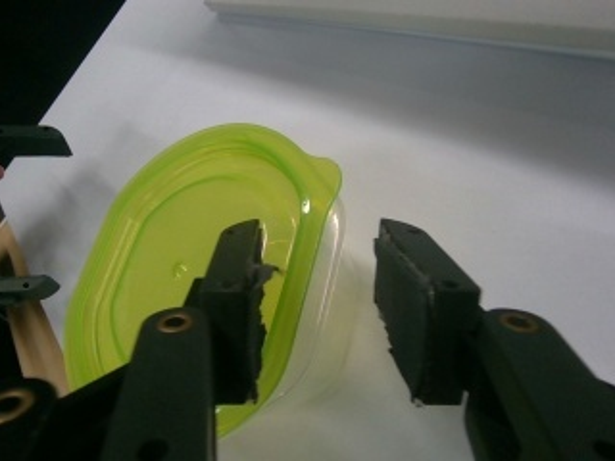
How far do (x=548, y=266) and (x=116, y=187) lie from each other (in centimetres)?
26.7

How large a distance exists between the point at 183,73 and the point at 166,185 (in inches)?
6.66

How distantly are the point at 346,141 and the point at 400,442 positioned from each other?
0.416ft

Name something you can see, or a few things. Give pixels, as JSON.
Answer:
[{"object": "lid", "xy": [175, 260]}]

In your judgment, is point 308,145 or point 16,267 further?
point 16,267

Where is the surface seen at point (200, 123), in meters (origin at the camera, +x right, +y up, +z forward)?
(-0.069, 0.069, 0.267)

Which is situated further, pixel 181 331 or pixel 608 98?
pixel 608 98

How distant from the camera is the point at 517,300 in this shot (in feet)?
0.44

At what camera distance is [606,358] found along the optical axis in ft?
0.39

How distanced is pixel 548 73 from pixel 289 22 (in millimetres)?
159

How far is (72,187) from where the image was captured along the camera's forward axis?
1.079 ft

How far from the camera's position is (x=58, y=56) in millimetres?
1029

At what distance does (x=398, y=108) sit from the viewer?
18.9cm

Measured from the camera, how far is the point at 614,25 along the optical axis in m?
0.14

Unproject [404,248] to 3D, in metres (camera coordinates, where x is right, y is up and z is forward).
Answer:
(0.020, -0.004, 0.090)

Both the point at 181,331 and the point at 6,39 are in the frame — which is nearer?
the point at 181,331

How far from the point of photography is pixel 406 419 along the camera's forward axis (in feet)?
0.45

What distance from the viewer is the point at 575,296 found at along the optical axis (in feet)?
0.42
